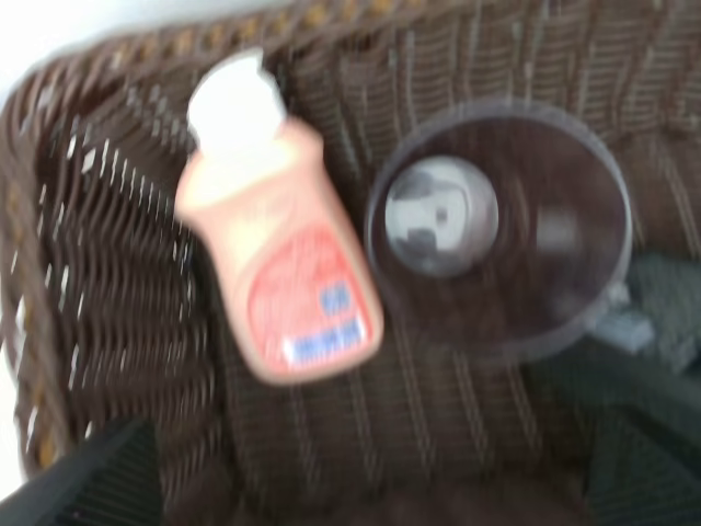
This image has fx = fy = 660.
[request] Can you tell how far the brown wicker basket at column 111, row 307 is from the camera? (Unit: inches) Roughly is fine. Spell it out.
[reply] eight inches
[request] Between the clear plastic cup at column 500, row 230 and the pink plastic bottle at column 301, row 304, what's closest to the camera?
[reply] the pink plastic bottle
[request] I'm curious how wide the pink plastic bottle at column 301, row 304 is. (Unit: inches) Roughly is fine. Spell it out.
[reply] two inches
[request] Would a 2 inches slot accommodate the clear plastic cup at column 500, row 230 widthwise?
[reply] no
